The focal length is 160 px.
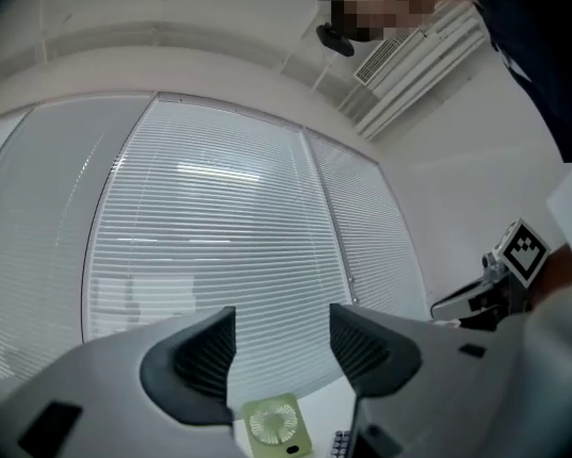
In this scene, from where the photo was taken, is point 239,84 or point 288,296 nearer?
point 288,296

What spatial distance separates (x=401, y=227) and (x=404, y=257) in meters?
0.300

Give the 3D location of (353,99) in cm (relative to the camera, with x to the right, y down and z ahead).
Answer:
(80.7, -155.0, 154.3)

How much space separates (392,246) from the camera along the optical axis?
3.508 ft

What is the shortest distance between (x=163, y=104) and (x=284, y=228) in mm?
986

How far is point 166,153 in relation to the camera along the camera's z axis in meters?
0.560

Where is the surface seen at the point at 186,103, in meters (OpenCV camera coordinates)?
(-0.580, -0.747, 0.716)

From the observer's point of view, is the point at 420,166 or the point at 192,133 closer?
the point at 192,133

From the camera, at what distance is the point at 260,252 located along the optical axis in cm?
59.4

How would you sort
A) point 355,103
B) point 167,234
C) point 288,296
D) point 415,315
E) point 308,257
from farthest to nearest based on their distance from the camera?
1. point 355,103
2. point 415,315
3. point 308,257
4. point 288,296
5. point 167,234

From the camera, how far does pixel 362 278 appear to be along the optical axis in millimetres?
797

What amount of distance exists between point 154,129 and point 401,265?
5.680ft

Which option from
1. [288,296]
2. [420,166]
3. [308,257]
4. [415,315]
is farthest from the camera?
[420,166]

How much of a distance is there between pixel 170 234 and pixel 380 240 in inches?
46.34

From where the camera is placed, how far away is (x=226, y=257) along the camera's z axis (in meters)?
0.531

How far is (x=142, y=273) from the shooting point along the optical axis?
0.385 metres

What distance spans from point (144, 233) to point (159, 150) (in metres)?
0.386

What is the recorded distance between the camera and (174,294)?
411 millimetres

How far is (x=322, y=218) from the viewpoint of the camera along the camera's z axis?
2.679ft

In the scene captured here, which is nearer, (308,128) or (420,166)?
(308,128)

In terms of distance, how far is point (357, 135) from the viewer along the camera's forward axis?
1.583 meters

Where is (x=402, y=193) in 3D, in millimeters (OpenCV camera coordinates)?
(1234, -383, 1481)

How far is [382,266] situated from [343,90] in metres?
2.108
